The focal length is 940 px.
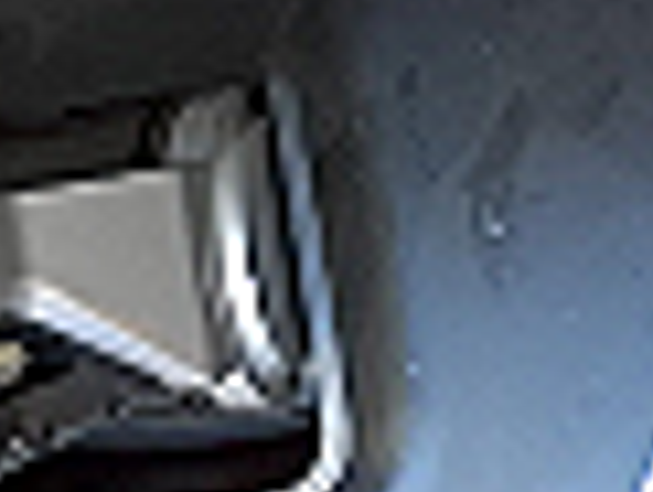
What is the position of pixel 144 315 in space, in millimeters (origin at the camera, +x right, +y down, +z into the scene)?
(-56, 21, 292)

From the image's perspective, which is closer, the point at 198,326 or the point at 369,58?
the point at 198,326

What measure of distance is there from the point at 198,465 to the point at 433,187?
0.17 meters

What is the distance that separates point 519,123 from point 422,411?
0.13 metres

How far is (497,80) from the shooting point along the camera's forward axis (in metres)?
0.39

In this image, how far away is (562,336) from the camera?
387mm

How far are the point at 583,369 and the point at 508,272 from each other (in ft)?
0.16

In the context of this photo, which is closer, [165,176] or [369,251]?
[165,176]

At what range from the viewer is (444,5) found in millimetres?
393

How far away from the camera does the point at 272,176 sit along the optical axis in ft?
1.22

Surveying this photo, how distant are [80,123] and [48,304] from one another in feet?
0.42

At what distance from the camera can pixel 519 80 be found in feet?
1.27

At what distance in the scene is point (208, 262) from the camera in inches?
12.72

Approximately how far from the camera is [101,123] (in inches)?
14.39

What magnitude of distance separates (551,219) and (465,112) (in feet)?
0.19

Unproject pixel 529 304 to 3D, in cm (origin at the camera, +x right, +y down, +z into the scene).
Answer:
(8.4, 2.4, 39.0)

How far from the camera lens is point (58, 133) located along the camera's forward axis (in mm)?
368

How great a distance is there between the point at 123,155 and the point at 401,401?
158mm

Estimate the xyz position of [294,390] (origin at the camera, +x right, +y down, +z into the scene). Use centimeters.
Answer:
(-1.3, 5.8, 38.7)

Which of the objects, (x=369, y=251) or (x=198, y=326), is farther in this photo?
(x=369, y=251)

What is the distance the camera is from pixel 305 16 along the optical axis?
0.41 meters
